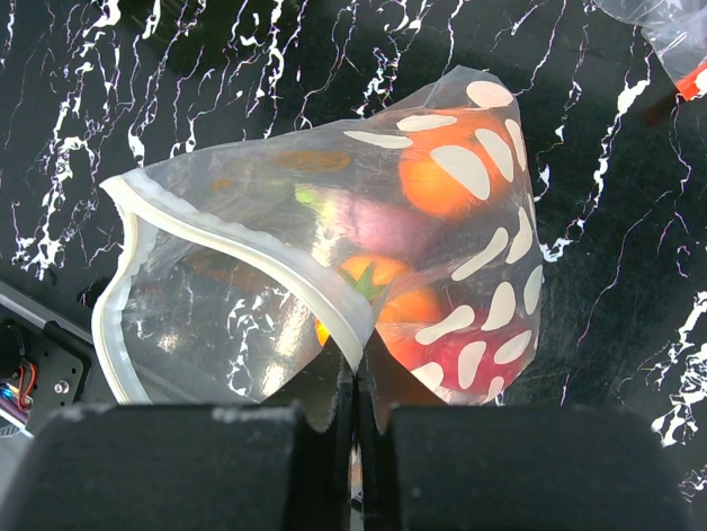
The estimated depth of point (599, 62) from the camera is 32.6 cm.
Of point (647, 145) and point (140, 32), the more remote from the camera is point (140, 32).
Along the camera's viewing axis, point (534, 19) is 33.8 cm out.
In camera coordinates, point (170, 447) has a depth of 3.2 cm.
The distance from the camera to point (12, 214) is 48.6 cm.
